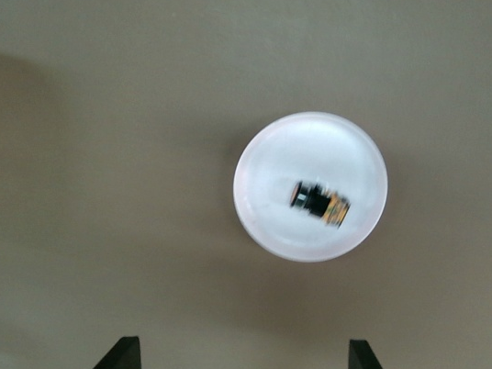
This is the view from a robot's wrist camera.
How far to the side of the end effector does the white plate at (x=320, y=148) lie?
Answer: It's 7.3 centimeters right.
If the end effector travels 69 centimeters straight along where it's pointed, does it stop short of the white plate? Write 1 for yes and 0 for no.
Answer: 0
Find the gripper-frame vertical offset from the pointing axis to the white plate.
Answer: Just 11.3 centimeters up.
